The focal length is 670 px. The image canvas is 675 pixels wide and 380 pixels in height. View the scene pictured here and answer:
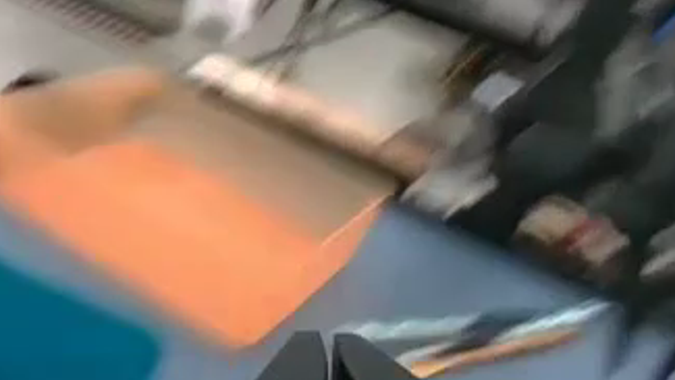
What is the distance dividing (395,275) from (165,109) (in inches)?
9.90

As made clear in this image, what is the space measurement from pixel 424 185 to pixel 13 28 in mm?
3022

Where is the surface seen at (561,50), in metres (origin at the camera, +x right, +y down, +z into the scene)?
(0.185, -0.115, 0.594)

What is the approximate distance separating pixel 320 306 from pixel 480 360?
0.122m

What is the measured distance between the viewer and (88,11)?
363.5 cm

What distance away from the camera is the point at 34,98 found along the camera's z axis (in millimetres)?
489

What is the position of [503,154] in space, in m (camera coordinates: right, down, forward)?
(0.145, -0.030, 0.620)

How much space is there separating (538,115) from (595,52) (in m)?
0.064

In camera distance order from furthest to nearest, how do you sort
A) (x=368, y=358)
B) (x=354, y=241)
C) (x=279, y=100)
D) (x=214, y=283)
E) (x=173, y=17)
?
(x=173, y=17) → (x=279, y=100) → (x=354, y=241) → (x=214, y=283) → (x=368, y=358)

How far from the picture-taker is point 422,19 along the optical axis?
1.003 metres

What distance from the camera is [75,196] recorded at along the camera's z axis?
1.402ft

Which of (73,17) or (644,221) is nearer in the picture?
(644,221)

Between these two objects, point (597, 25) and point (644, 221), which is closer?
point (644, 221)

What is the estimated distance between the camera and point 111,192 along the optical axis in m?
0.413

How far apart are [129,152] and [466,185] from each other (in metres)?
0.339

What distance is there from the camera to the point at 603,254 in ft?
2.206

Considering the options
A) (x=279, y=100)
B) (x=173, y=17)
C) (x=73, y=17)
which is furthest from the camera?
(x=173, y=17)

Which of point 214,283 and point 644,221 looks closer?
point 644,221

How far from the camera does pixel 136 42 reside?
345.1cm

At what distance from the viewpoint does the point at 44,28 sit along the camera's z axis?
3.239 meters

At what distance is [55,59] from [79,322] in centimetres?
294.8

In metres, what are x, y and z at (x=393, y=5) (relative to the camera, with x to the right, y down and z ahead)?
(0.078, -0.267, 1.015)

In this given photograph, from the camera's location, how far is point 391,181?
2.306 feet
